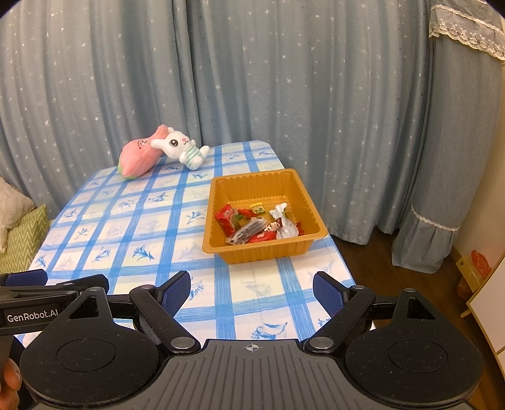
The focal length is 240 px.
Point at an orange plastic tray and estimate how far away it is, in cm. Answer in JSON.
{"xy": [272, 188], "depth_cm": 60.3}
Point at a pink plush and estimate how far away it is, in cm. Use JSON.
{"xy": [137, 157], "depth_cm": 73.0}
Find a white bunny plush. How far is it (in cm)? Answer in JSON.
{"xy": [177, 145], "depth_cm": 72.4}
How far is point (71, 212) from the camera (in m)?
0.65
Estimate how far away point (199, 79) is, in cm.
83.6
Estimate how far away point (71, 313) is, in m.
0.06
